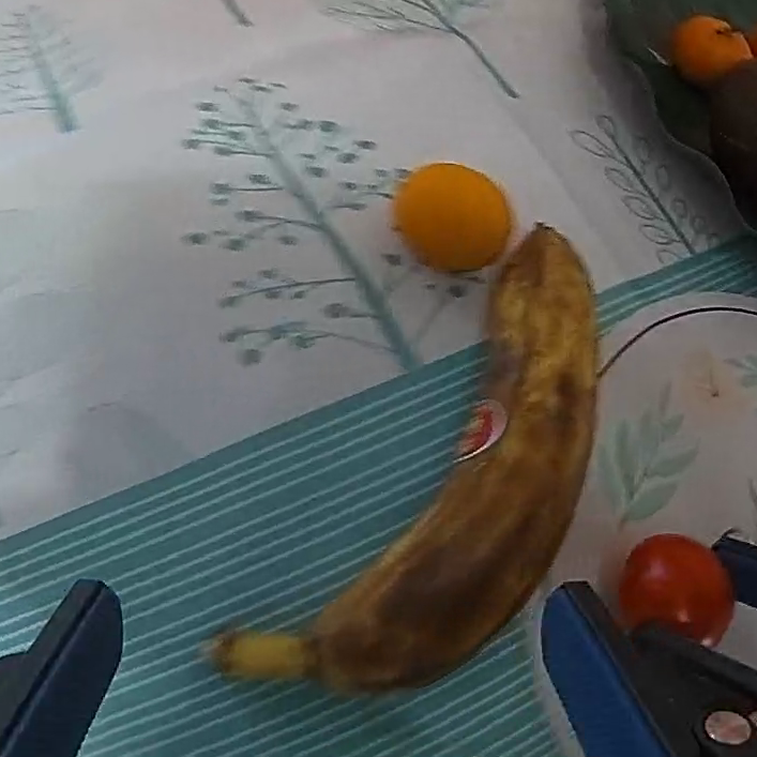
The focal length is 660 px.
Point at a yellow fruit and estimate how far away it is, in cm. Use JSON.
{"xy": [449, 213], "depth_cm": 18.1}
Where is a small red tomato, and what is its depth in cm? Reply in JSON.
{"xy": [676, 585], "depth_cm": 15.0}
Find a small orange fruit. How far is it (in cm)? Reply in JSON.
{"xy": [711, 48], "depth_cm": 21.8}
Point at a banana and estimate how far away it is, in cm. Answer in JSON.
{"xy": [437, 594], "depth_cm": 14.1}
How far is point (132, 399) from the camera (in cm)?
18.0
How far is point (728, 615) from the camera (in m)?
0.15
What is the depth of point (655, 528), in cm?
18.2
